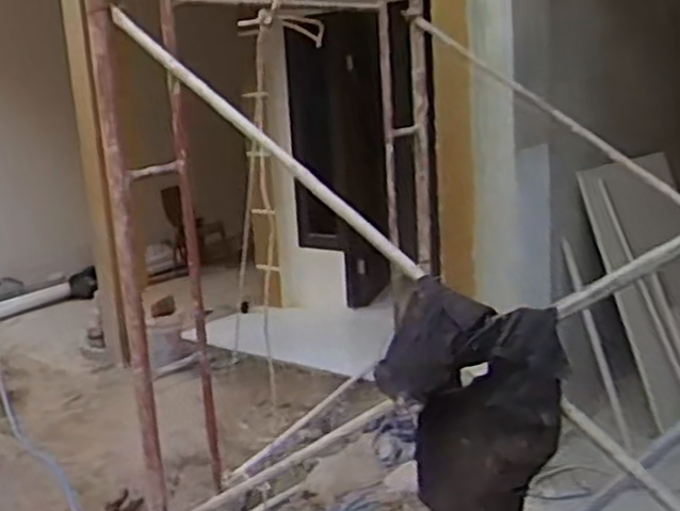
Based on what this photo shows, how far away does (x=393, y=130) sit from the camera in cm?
275.2

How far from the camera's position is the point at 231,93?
91.59 inches

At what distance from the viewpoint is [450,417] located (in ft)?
4.133

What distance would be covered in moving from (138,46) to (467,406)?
1.108 metres

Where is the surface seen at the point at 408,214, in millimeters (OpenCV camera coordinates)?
(241, -142, 2820)

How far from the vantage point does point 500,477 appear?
1254mm

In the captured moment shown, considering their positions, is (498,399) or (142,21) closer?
(498,399)

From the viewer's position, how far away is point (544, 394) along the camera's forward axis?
46.65 inches

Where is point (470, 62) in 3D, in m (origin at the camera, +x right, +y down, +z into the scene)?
(0.446, -0.660, 2.761)

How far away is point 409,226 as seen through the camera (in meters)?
2.853

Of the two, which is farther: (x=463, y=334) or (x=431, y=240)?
(x=431, y=240)

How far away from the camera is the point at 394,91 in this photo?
273.9cm

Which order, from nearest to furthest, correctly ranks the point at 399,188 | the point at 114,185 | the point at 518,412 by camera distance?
the point at 518,412 < the point at 114,185 < the point at 399,188

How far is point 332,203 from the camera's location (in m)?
1.415

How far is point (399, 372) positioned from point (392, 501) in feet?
5.613

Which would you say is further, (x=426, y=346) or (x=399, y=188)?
(x=399, y=188)

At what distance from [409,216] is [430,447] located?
156.8 centimetres

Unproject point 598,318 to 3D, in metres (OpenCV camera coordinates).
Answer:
(0.880, 0.215, 2.760)

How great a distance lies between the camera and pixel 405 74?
2814mm

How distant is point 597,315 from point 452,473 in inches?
63.30

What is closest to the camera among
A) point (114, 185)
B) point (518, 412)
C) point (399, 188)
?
point (518, 412)

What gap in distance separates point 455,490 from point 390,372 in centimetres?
23.3

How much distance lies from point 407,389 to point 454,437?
0.109 meters
